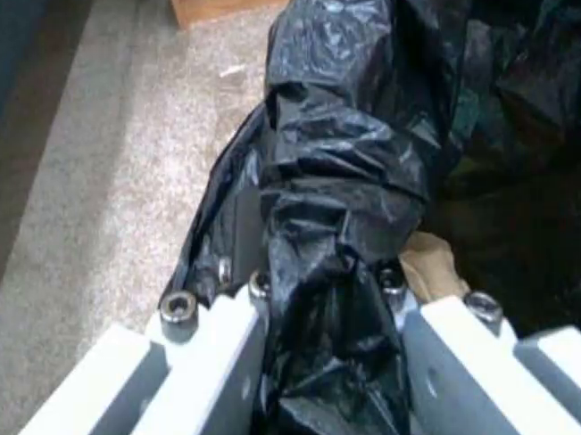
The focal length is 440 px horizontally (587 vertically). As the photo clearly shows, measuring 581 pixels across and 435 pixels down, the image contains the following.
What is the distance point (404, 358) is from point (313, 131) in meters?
0.052

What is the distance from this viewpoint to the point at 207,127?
679mm

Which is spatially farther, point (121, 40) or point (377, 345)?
point (121, 40)

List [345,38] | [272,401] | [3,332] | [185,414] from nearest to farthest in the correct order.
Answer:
1. [185,414]
2. [272,401]
3. [345,38]
4. [3,332]

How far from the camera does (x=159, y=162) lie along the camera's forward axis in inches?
25.93

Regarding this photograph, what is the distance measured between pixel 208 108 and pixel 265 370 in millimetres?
634

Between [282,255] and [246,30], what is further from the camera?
[246,30]

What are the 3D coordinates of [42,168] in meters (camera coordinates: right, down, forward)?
(-0.411, -0.061, 0.694)

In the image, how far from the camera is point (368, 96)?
134 mm

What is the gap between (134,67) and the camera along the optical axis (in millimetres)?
791

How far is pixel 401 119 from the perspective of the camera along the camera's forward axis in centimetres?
14.4

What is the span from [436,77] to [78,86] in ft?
2.620

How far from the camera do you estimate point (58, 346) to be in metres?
0.530

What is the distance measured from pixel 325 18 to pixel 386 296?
0.070 meters

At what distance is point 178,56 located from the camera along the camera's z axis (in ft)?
2.568

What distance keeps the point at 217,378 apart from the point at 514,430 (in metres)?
0.048

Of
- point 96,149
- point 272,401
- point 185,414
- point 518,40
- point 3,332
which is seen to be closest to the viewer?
point 185,414

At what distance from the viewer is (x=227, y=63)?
74.8 cm

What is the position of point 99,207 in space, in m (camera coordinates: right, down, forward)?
(-0.285, -0.011, 0.634)

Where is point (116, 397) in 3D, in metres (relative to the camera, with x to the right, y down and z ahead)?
(-0.030, 0.023, 0.074)

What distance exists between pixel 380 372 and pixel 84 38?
93.7 cm

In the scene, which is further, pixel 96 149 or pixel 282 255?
pixel 96 149

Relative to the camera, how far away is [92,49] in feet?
2.754
